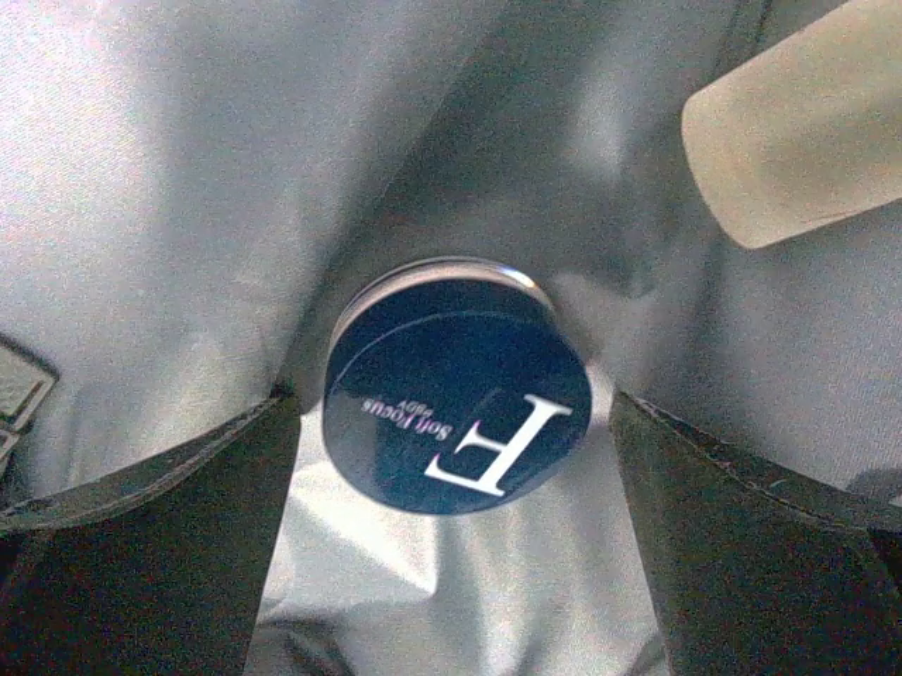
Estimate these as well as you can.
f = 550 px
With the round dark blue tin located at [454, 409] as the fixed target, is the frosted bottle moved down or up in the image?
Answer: down
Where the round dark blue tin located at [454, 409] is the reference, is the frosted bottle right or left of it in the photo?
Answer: right
